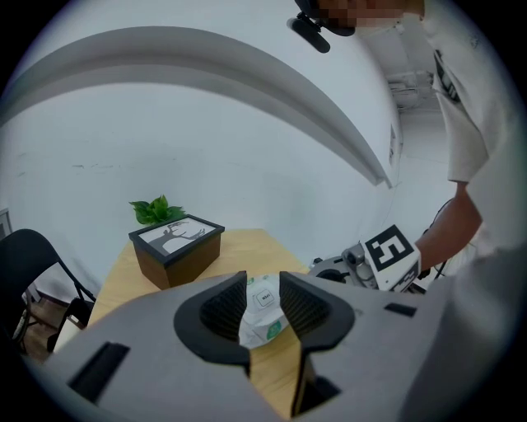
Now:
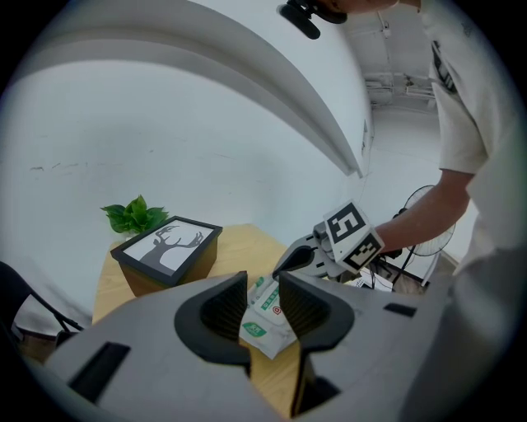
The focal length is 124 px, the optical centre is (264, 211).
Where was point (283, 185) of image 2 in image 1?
[299, 193]
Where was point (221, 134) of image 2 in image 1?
[235, 144]
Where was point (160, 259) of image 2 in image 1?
[164, 244]
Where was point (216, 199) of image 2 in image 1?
[230, 203]
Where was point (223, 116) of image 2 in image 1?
[236, 128]
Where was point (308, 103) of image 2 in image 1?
[323, 109]
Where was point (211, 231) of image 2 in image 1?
[213, 229]
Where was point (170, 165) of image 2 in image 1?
[188, 171]
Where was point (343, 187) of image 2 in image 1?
[371, 198]
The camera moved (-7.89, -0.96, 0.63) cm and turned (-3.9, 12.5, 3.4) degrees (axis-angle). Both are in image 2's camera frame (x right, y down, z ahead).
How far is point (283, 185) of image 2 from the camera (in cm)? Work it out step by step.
In image 1: (299, 193)
Lens distortion: small
Without the rotation = (299, 193) rotated by (3.9, -12.5, -3.4) degrees = (270, 184)
Disparity in x = 270 - 283 = -13 px
Pixels from centre = 270 - 264 = 6 px
Depth = (focal length * move right - pixels from centre * move ahead) / disparity = (124 * (-7.89) - 6 * 0.63) / (-13) = (-978.36 - 3.78) / (-13) = -982.14 / (-13) = 75.5 cm
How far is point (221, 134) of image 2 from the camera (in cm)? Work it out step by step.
In image 1: (235, 144)
Lens distortion: too large to triangulate
Estimated depth: about 42.0 cm
